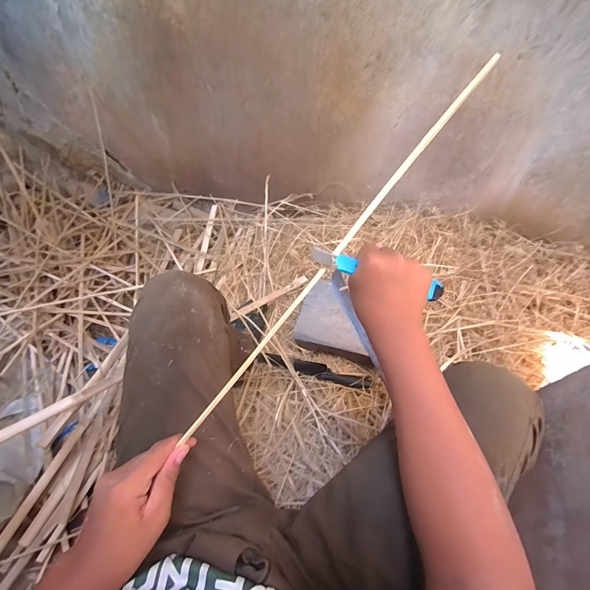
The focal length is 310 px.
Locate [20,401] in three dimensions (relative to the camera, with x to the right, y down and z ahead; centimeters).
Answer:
(-66.3, 25.9, 75.3)

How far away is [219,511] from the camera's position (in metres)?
0.373

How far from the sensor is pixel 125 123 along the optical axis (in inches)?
41.89

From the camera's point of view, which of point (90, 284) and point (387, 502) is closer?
point (387, 502)

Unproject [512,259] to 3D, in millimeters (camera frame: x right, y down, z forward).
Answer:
(625, -102, 895)

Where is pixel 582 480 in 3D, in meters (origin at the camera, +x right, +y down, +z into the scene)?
(0.411, 0.265, 0.445)

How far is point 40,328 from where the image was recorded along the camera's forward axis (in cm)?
82.1

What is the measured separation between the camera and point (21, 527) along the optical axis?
0.610m

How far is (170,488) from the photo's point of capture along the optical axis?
1.051 feet

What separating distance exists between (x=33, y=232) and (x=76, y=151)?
38.8 cm

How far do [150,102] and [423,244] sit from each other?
0.934m

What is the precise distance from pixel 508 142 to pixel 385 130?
30.2 cm

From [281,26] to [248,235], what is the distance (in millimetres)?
553

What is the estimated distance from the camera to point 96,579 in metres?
0.276

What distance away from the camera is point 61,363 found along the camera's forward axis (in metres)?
0.815

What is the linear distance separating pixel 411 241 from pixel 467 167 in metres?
0.242

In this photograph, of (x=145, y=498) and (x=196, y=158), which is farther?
(x=196, y=158)

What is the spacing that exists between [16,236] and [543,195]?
1607mm

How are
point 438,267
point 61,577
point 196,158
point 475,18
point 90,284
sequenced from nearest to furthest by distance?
point 61,577, point 475,18, point 438,267, point 90,284, point 196,158

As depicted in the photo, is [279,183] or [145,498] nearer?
[145,498]

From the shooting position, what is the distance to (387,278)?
334 mm

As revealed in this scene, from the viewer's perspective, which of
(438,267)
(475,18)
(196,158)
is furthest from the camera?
(196,158)

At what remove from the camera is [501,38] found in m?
0.634
